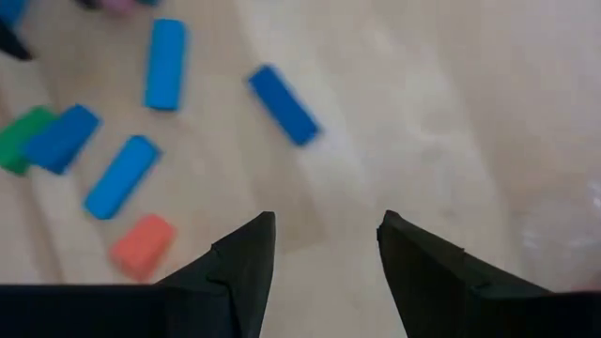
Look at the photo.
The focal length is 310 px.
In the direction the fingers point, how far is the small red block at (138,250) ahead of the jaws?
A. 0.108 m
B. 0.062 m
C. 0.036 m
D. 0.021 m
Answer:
A. 0.108 m
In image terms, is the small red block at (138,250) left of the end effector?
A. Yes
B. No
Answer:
A. Yes
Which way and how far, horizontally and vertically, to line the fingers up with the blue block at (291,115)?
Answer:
Left by 0.019 m, up by 0.011 m.
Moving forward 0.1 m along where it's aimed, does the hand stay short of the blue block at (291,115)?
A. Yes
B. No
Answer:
A. Yes
